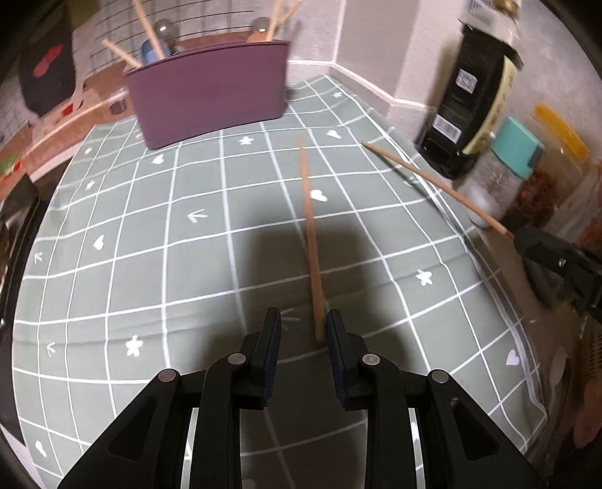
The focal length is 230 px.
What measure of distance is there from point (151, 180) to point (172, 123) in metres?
0.07

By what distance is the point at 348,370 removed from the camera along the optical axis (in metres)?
0.08

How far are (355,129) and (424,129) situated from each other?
0.10 metres

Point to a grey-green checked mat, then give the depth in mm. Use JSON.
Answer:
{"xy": [151, 245], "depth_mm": 146}

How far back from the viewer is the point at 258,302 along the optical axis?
0.13 metres

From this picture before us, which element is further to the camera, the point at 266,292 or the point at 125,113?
the point at 125,113

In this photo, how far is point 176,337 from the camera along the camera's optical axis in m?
0.11

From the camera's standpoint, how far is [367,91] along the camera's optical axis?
245mm

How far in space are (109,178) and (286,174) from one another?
0.660 feet

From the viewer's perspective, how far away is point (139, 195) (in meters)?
0.17

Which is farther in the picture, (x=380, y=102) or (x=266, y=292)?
(x=380, y=102)

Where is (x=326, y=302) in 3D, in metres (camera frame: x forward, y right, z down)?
(0.135, 0.015, 0.029)

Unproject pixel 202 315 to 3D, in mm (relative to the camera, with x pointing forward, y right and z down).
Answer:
(123, -57, 36)

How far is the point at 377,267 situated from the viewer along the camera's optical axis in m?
0.15

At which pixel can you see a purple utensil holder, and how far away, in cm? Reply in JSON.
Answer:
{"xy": [211, 90], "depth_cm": 18.8}

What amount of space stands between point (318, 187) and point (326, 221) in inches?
1.48

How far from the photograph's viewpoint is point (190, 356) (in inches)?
4.26

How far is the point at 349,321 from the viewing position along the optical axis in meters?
0.13

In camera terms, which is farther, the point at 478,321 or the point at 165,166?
the point at 165,166
